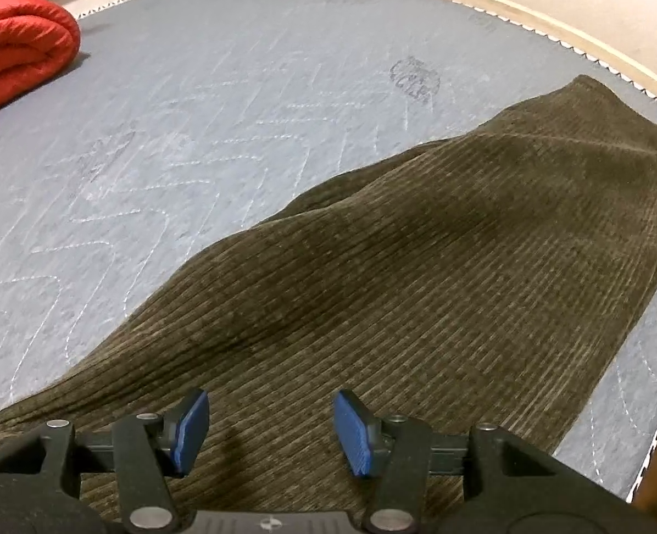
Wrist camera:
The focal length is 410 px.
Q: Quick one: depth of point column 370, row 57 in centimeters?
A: 57.4
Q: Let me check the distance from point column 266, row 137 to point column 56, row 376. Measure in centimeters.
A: 30.6
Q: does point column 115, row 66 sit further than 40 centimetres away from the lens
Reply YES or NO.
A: YES
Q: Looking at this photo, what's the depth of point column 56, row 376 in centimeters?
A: 22.8
